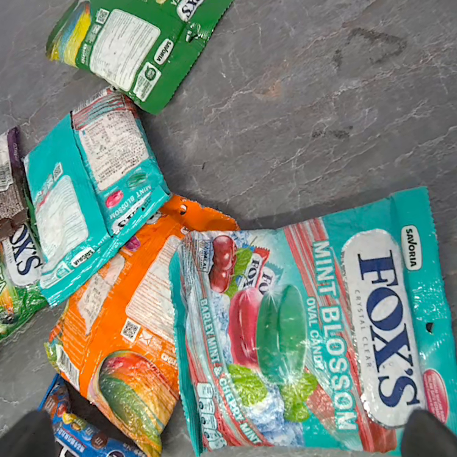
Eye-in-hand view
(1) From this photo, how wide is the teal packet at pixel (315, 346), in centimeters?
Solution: 16.4 cm or so.
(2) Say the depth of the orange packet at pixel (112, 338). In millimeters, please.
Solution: Maybe 287 mm.
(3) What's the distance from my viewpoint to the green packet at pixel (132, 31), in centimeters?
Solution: Roughly 35.5 cm from the viewpoint.
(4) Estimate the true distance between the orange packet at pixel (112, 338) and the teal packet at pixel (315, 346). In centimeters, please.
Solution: Approximately 14.3 cm.
